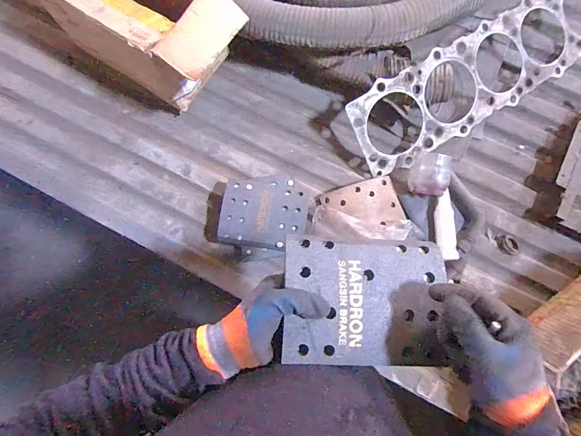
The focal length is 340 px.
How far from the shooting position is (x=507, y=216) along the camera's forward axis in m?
0.842

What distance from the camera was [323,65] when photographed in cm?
85.7

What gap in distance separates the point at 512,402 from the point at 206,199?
2.464 ft

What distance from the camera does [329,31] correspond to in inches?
31.09

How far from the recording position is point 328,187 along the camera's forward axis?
2.850 ft

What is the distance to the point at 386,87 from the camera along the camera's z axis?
31.43 inches

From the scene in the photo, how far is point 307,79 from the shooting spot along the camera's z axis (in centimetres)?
91.3

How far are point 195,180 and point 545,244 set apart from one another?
36.00 inches

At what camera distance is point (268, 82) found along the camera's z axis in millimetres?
922

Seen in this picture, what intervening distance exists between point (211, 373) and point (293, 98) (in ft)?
2.433

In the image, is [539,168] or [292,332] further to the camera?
[539,168]

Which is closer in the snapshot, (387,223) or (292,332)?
(292,332)

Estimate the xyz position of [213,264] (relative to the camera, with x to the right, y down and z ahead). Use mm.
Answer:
(-184, 110, 809)

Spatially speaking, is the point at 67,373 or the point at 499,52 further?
the point at 499,52

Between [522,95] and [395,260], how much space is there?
780mm

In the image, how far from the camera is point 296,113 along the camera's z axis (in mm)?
911

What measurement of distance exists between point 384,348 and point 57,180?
3.198 ft

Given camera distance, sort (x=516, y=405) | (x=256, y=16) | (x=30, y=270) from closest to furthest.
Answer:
(x=516, y=405)
(x=30, y=270)
(x=256, y=16)

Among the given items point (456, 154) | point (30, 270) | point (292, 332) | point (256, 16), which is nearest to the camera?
point (292, 332)

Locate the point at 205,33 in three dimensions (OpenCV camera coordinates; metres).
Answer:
(-0.179, -0.386, 0.713)

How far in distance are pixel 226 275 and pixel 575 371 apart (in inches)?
29.95

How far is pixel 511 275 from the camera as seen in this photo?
82.2cm

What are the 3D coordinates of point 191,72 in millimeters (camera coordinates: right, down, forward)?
(-203, -299, 700)
